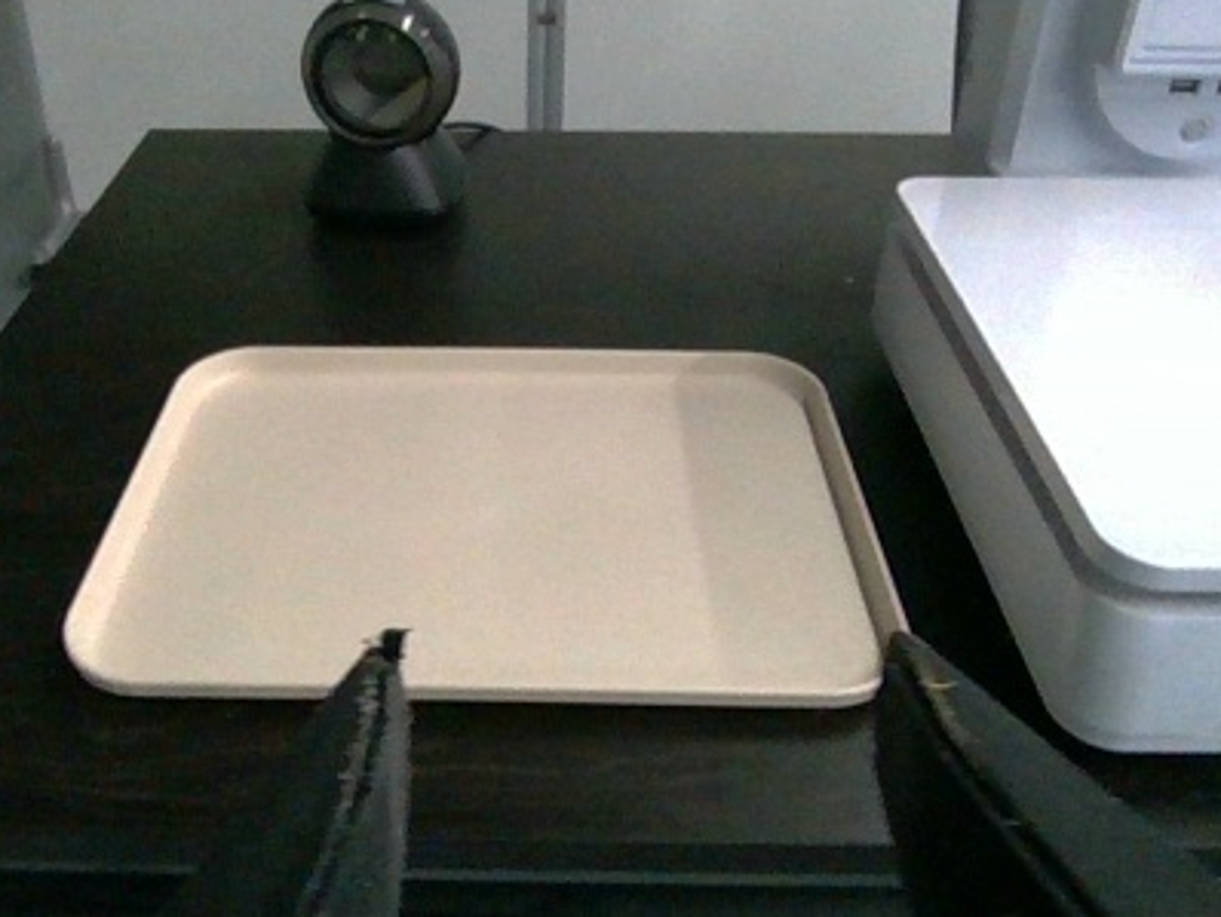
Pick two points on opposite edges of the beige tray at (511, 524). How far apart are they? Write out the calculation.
Real span ≈ 30.1 cm
Edges: (110, 518), (871, 531)
Span in the image = sqrt((871 - 110)^2 + (531 - 518)^2) = 761 px
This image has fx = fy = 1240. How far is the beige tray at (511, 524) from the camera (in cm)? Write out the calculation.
Depth = focal length * real span / span in the image = 1240 * 30.1 / 761 = 49.0 cm
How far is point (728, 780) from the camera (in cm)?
39.7
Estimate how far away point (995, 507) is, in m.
0.441
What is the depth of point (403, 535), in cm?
50.0
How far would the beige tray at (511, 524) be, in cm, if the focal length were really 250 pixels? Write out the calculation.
Depth = focal length * real span / span in the image = 250 * 30.1 / 761 = 9.9 cm
